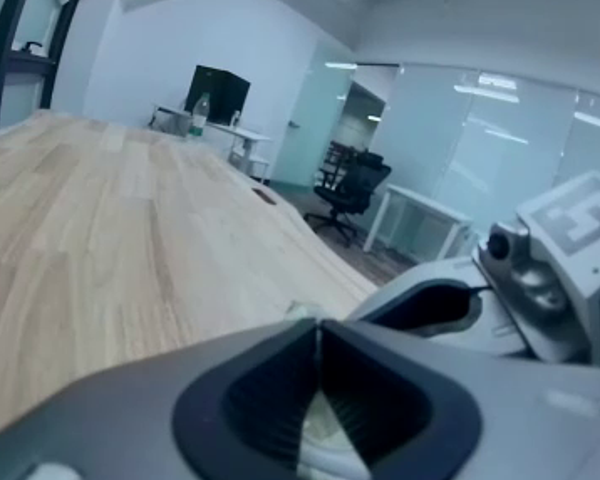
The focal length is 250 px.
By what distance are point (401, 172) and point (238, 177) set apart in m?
2.832

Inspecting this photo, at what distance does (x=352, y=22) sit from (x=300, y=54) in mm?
1249

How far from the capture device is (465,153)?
242.4 centimetres

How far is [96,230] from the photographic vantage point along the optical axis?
0.907ft

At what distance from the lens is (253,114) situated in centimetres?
314.5

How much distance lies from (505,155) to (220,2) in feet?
12.199

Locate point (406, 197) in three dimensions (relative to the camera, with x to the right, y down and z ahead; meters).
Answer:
(1.044, -0.402, 2.317)

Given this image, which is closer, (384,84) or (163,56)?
(163,56)

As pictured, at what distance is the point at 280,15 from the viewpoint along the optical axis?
257.9 cm

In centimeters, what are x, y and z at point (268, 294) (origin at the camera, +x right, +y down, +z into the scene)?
(-3.7, 6.6, 30.4)

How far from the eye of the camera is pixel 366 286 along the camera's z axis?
402 mm

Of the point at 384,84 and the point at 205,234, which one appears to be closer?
the point at 205,234

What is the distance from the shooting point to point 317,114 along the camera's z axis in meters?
3.698

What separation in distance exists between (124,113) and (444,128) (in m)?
3.751

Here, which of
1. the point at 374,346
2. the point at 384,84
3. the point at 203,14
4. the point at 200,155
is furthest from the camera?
the point at 384,84

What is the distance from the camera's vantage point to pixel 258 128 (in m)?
3.284

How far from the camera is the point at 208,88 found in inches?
78.70

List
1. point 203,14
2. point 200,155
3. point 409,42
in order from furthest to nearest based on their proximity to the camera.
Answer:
point 409,42
point 203,14
point 200,155

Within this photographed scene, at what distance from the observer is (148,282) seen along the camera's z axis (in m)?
0.246

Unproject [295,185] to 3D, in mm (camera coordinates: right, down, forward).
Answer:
(-73, -905, 4118)

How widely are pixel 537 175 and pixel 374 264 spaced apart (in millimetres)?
1934

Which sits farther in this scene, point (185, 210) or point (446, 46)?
point (446, 46)

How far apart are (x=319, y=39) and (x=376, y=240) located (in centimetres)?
309.8
